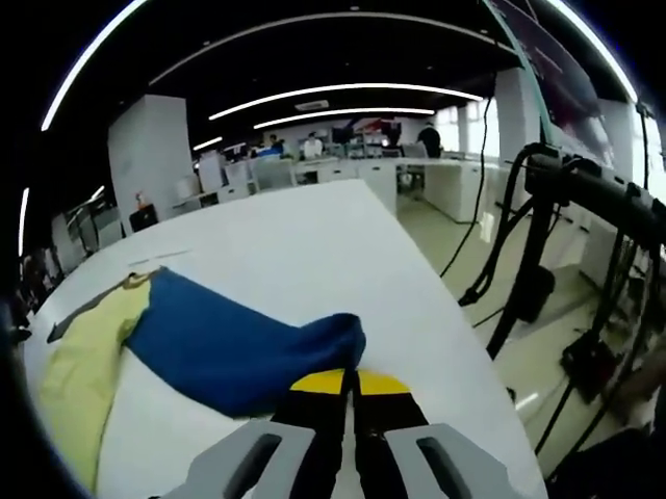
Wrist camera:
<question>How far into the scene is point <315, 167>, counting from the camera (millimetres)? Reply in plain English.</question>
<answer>Looking through the camera, point <315, 167> is about 2082 millimetres away.</answer>
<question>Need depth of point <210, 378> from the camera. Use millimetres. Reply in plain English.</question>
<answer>From the viewpoint of this photo, point <210, 378> is 136 millimetres away.</answer>
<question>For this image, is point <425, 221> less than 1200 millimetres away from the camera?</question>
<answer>no</answer>
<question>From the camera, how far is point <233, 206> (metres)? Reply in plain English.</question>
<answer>Point <233, 206> is at a depth of 0.603 metres.</answer>
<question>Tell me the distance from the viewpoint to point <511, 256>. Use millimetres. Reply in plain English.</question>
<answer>The z-distance from the camera to point <511, 256> is 1687 millimetres.</answer>
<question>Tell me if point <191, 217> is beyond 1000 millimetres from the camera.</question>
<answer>no</answer>
